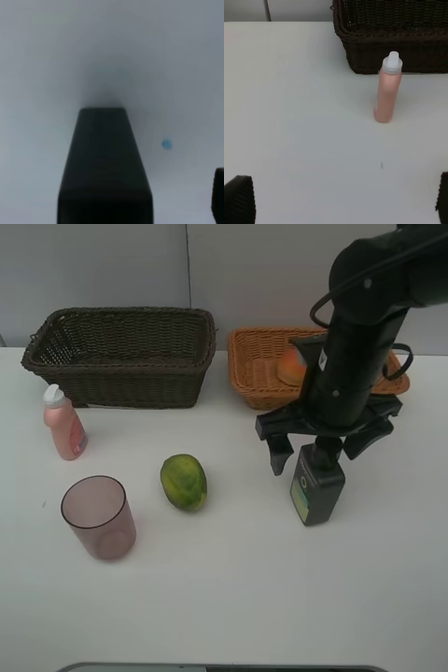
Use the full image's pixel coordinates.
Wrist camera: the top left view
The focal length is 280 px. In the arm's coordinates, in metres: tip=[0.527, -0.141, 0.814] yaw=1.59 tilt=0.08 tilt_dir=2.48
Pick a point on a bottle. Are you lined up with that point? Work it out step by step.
Bottle: at (103, 159)
Spot straight below the gripper: (102, 186)
Error right in the picture ≈ 0.001 m
Error up in the picture ≈ 0.010 m
Picture right, in the arm's axes = (cos(yaw), sin(yaw)) = (cos(1.59), sin(1.59)) = (-0.019, 1.000)
Picture up, in the arm's axes = (-sin(yaw), cos(yaw)) = (-1.000, -0.019)
Move = error right × picture right + error up × picture up = 0.001 × (-0.019, 1.000) + 0.010 × (-1.000, -0.019) = (-0.010, 0.001) m
Target = tip + move = (0.527, -0.141) + (-0.010, 0.001) = (0.517, -0.140) m
Length of the move = √((-0.010)² + 0.001²) = 0.010 m
Lined up (within 0.02 m)? 0.010 < 0.02, so yes
